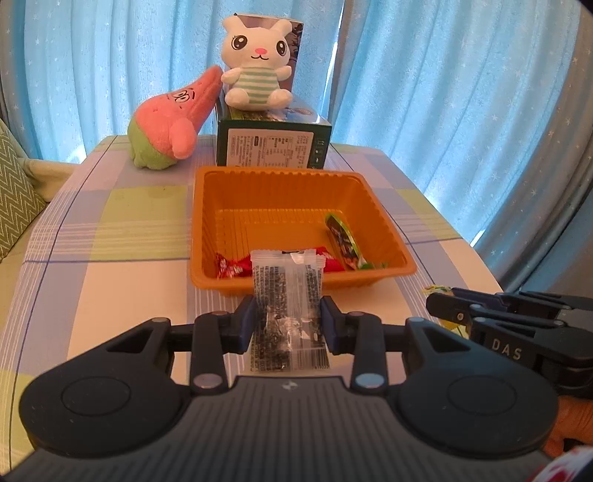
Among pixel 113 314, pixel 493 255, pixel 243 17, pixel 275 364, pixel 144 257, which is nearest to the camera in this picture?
pixel 275 364

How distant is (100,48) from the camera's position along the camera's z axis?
1.872 feet

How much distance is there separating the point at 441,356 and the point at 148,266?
350 mm

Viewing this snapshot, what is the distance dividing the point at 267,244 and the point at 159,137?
0.926 ft

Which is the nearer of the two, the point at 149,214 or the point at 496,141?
the point at 149,214

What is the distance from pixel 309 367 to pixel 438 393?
0.091 m

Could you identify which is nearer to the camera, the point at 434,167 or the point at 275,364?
the point at 275,364

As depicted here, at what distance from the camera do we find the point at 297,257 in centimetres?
16.6

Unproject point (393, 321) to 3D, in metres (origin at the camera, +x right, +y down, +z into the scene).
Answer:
(0.135, 0.113, 0.336)

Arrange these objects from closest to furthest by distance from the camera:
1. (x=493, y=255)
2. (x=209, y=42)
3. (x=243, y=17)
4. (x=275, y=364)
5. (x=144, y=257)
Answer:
1. (x=275, y=364)
2. (x=144, y=257)
3. (x=243, y=17)
4. (x=209, y=42)
5. (x=493, y=255)

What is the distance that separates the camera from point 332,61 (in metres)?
0.609

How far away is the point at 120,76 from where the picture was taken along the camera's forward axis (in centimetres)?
63.7

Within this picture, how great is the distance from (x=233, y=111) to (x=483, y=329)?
467 millimetres

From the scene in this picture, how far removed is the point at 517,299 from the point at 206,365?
210 millimetres

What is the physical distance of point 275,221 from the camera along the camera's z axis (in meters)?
0.432

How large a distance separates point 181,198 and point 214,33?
0.533 m

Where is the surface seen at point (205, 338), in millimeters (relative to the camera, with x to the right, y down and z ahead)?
(-27, 33, 82)

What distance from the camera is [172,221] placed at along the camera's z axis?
39.7 centimetres

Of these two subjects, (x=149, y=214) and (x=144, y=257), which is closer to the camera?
(x=144, y=257)

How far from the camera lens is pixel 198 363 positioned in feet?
0.219

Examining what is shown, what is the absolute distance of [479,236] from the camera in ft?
3.381

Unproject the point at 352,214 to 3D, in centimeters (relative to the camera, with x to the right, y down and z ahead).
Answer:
(10.3, -3.5, 45.6)

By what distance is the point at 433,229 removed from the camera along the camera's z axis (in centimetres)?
50.9
